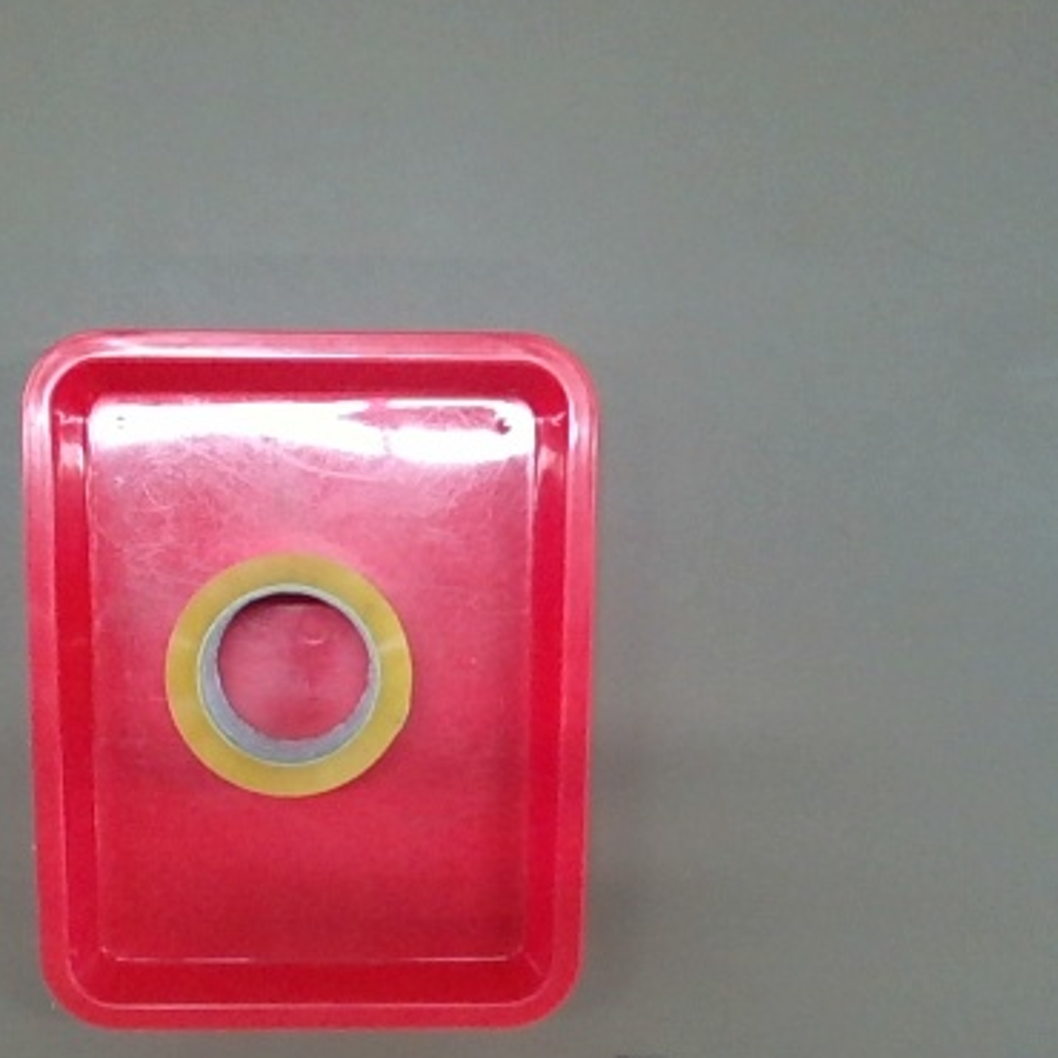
What's the tape at (244, 756)'s width? 11.0 cm
Tell me the distance from the camera to the tape at (244, 756). 50.5 cm
